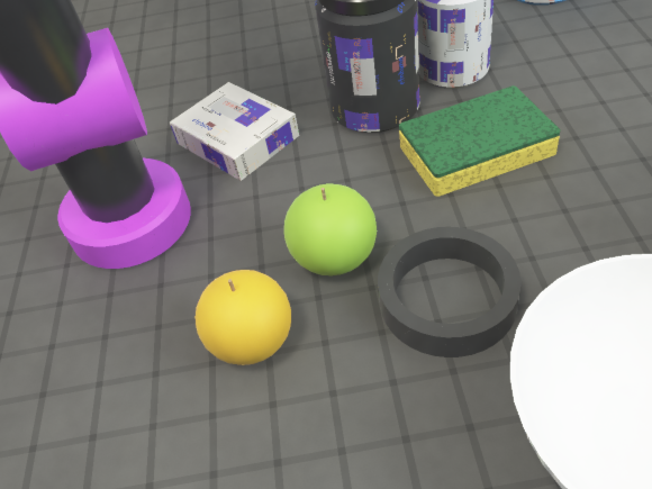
From the surface at x=634, y=354 to the box at pixel x=235, y=129 it is 37.2 cm.
The camera depth at the surface at x=325, y=346 is 45.7 cm.
Measured point to point, the jar at pixel x=369, y=41 and the sponge at pixel x=478, y=139 are 12.0 cm apart.
The surface at x=422, y=181 has a depth from the camera of 55.4 cm.
Measured from the camera, the surface at x=137, y=262 is 52.5 cm away.
Seen from the camera, the jar at pixel x=369, y=41 lies at a depth of 52.8 cm.
Looking at the surface at x=634, y=354 and the box at pixel x=235, y=129, the one further back is the box at pixel x=235, y=129.
The sponge at pixel x=478, y=139 is at a depth of 53.9 cm.
